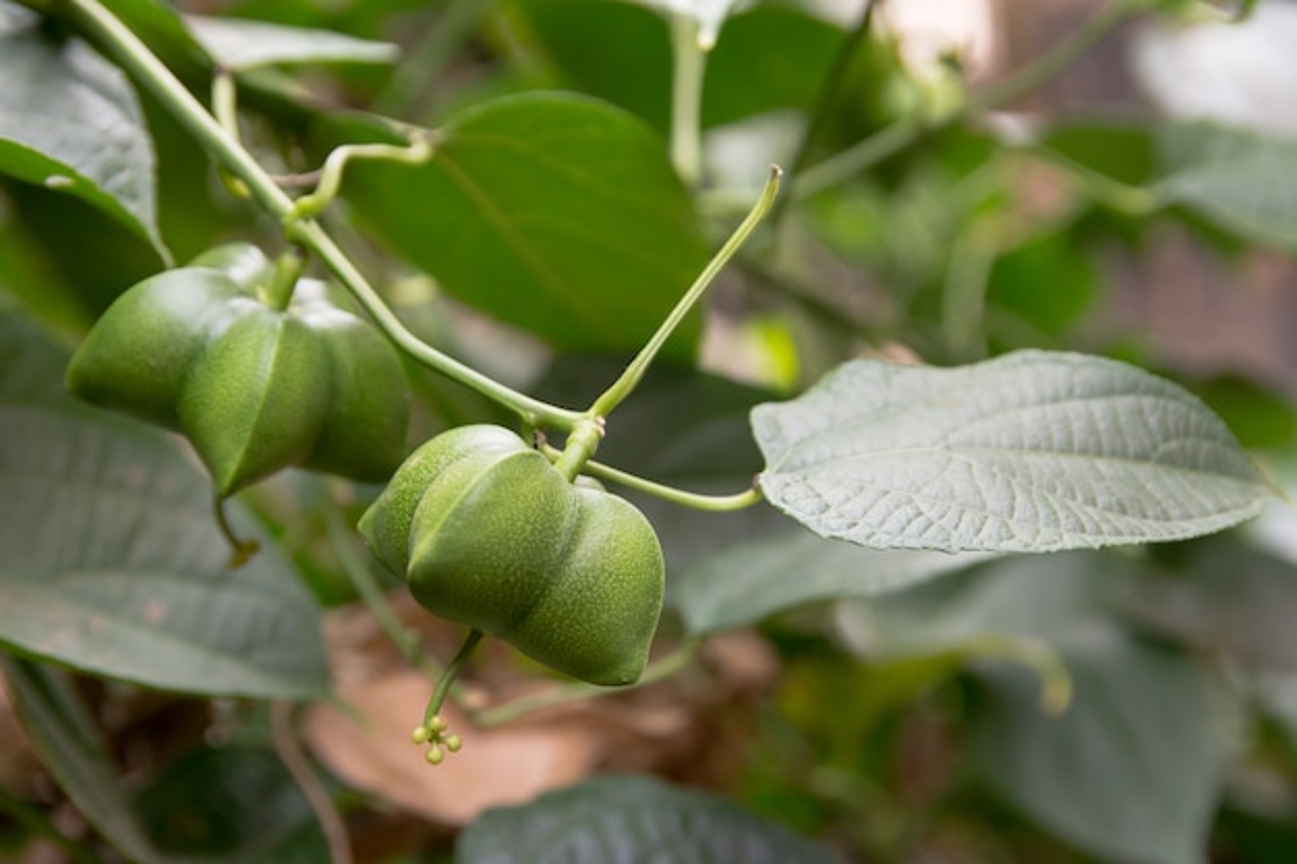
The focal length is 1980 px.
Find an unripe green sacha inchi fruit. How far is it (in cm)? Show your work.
Location: (249, 373)
Edge pixels: (96, 324), (407, 423)
Size in pixels = √((407 − 96)² + (423 − 324)²) = 326 px
True size ≈ 4.2 cm
Distance = focal length × true size ÷ size in pixels = 1980 × 4.2 ÷ 326 = 25.5 cm
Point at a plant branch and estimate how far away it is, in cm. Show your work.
Location: (688, 301)
Edge pixels: (599, 415), (782, 170)
Size in pixels = √((782 − 599)² + (415 − 170)²) = 306 px
True size ≈ 3.8 cm
Distance = focal length × true size ÷ size in pixels = 1980 × 3.8 ÷ 306 = 24.6 cm
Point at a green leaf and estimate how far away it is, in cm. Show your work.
Location: (1005, 458)
Edge pixels: (761, 446), (1250, 463)
Size in pixels = √((1250 − 761)² + (463 − 446)²) = 489 px
True size ≈ 6.6 cm
Distance = focal length × true size ÷ size in pixels = 1980 × 6.6 ÷ 489 = 26.7 cm
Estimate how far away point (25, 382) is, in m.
0.33
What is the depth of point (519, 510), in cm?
23.1
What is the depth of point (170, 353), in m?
0.25
